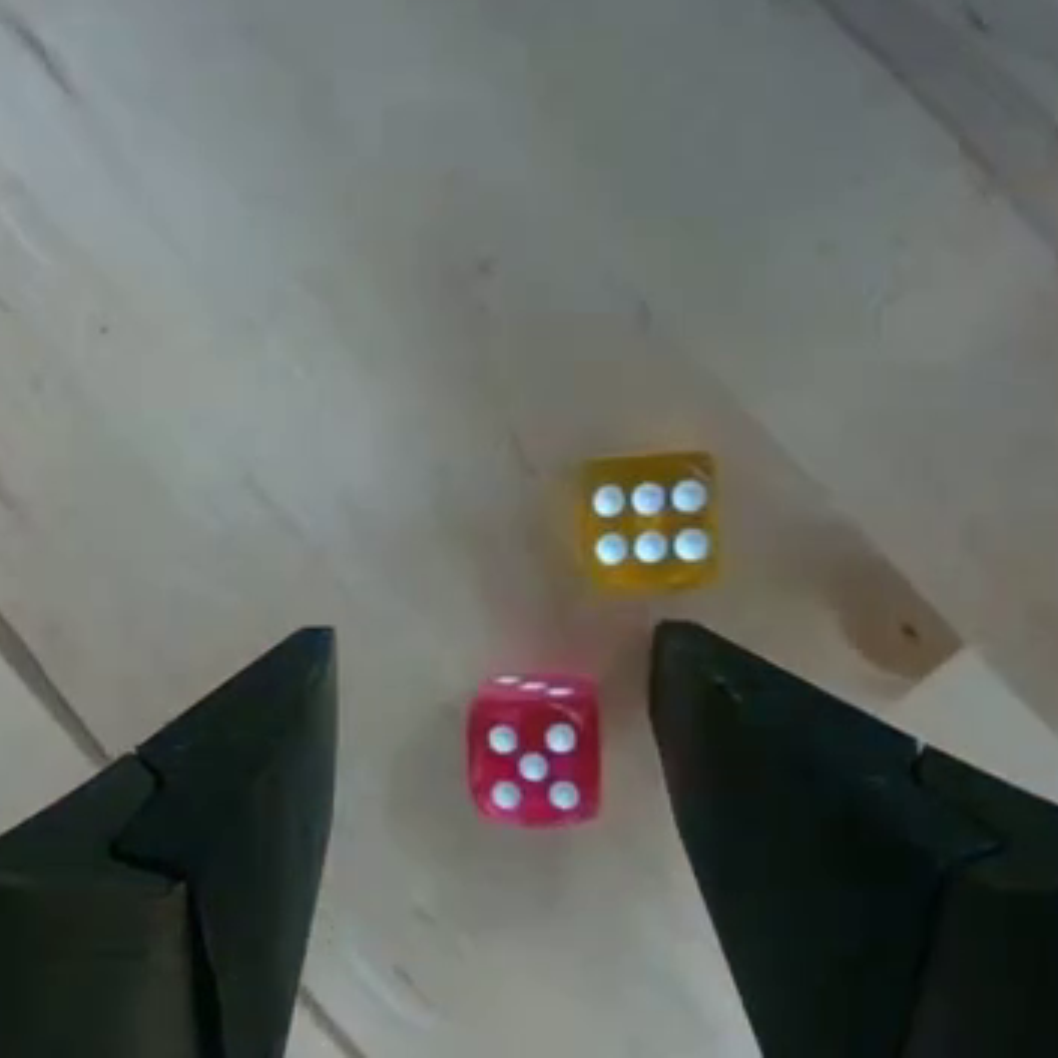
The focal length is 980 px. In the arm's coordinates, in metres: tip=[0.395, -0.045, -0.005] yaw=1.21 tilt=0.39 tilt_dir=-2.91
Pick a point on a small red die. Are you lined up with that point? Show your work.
Small red die: at (536, 755)
Where the gripper would land: (521, 677)
Error right in the picture ~ 0.002 m
Error up in the picture ~ -0.007 m
Picture right, in the arm's axes = (cos(yaw), sin(yaw)) = (cos(1.21), sin(1.21)) = (0.353, 0.936)
Picture up, in the arm's axes = (-sin(yaw), cos(yaw)) = (-0.936, 0.353)
Move = error right * picture right + error up * picture up = 0.002 * (0.353, 0.936) + (-0.007) * (-0.936, 0.353) = (0.007, -0.001) m
Target = tip + move = (0.395, -0.045) + (0.007, -0.001) = (0.402, -0.046) m
Length of the move = sqrt(0.007**2 + (-0.001)**2) = 0.007 m
Lined up (within 0.02 m)? 0.007 < 0.02, so yes
